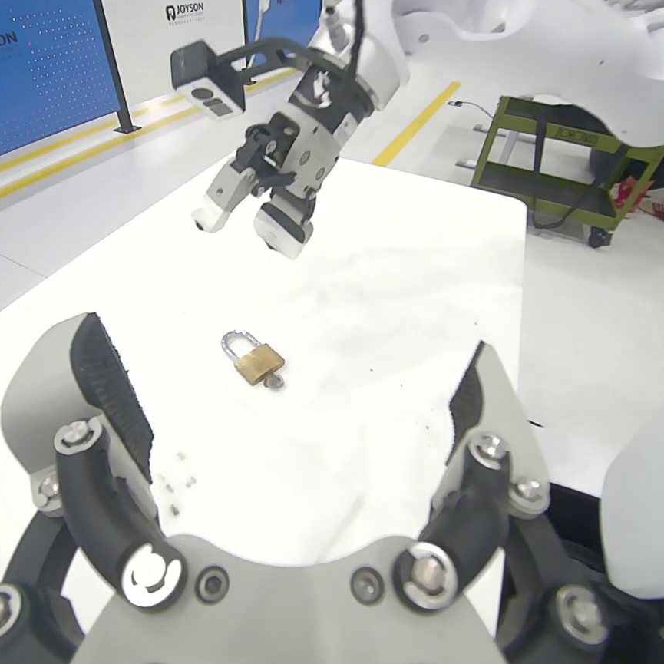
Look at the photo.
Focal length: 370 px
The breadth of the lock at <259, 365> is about 43 mm.
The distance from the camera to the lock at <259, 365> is 388 mm.
